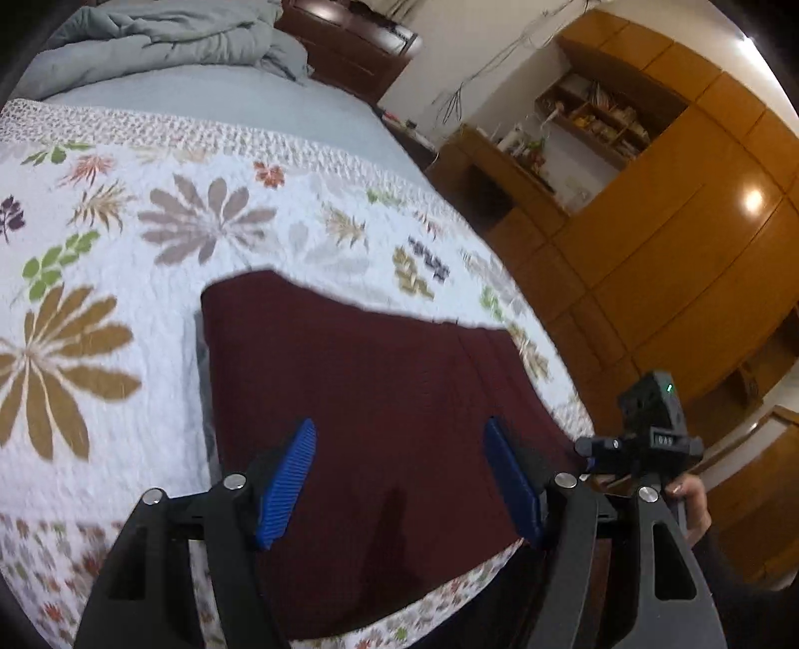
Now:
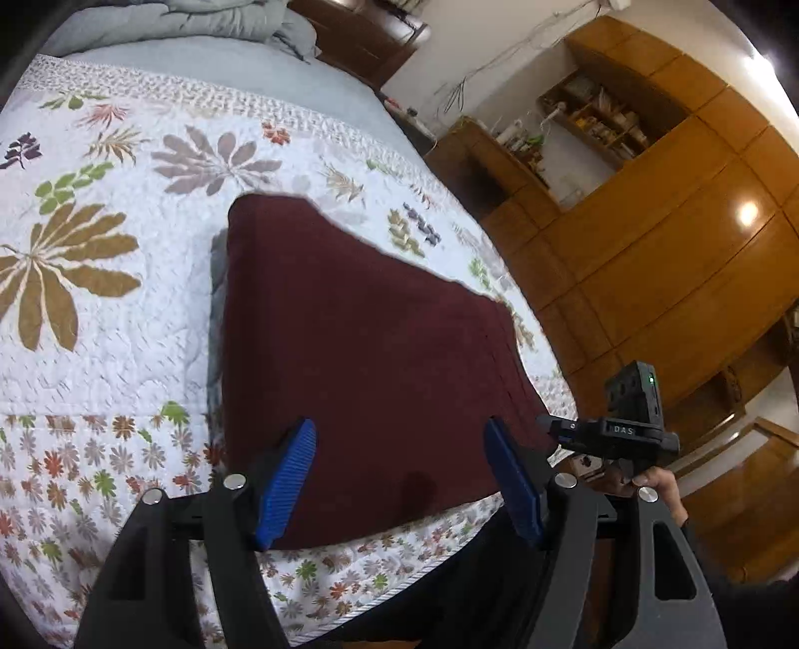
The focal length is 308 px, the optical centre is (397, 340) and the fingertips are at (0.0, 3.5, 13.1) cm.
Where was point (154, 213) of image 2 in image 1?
[145, 292]
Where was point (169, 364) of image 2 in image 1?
[184, 468]
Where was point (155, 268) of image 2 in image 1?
[153, 362]
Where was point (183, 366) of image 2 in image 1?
[197, 468]
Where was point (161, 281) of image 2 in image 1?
[161, 376]
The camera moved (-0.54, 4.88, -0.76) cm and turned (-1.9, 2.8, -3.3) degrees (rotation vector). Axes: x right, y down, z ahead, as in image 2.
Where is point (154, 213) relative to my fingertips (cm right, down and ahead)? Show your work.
In image 1: (145, 292)
Lens distortion: too large to triangulate
Depth by eye ≈ 17.4 cm
Right of the camera ≈ -19.7 cm
Down from the camera ≈ -10.3 cm
From the fingertips = (right, down, depth) - fingertips = (-19.7, -10.3, 17.4) - (0.0, 3.5, 13.1) = (-19.7, -13.8, 4.3) cm
Would closing now pinch that exact spot? no
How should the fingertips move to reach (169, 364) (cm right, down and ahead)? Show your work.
In image 1: (184, 468)
Lens distortion: too large to triangulate
Depth by eye ≈ 14.1 cm
Right of the camera ≈ -13.1 cm
Down from the camera ≈ 1.4 cm
From the fingertips = (right, down, depth) - fingertips = (-13.1, 1.4, 14.1) - (0.0, 3.5, 13.1) = (-13.1, -2.1, 1.0) cm
Would closing now pinch that exact spot? no
